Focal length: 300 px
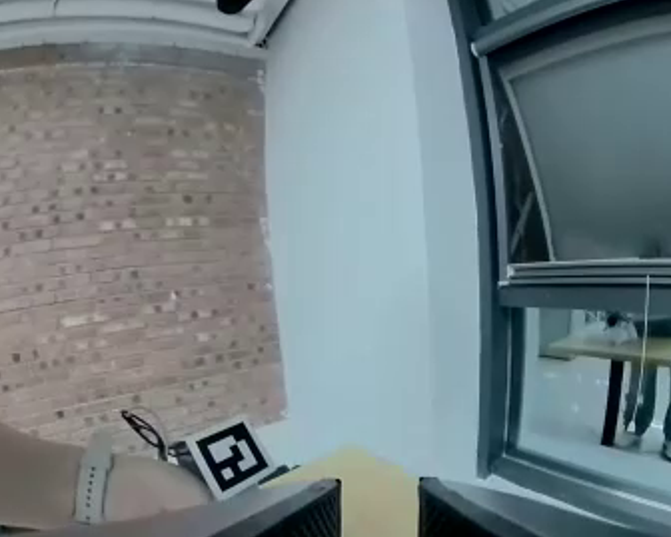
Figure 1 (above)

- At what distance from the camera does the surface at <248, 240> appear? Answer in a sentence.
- It's about 167.6 centimeters away.
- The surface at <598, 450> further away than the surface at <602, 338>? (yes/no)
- No
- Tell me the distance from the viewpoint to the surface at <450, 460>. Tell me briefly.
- Somewhere near 73.6 centimeters.
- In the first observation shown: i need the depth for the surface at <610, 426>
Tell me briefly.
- Maybe 105.6 centimeters.
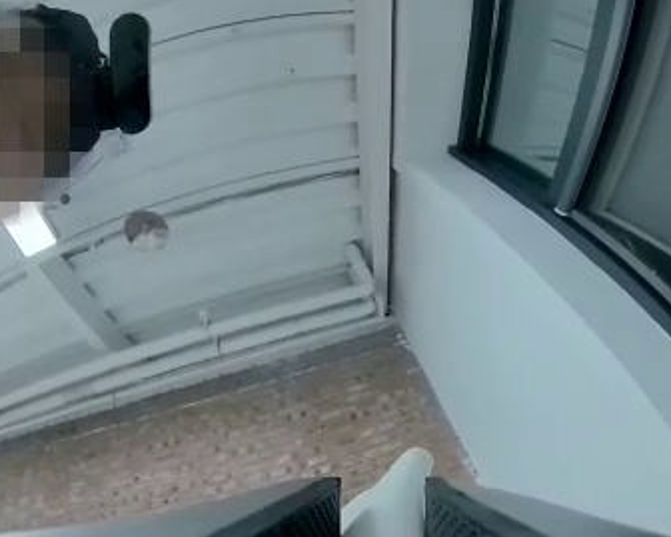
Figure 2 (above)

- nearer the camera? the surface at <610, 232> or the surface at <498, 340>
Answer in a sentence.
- The surface at <610, 232> is closer.
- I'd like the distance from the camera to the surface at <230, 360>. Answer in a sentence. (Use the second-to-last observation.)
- I'd estimate 159.5 centimeters.
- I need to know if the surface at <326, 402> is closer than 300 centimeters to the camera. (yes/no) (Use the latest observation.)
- Yes
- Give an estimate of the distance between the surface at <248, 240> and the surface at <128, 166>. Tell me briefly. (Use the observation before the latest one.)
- approx 71.8 centimeters
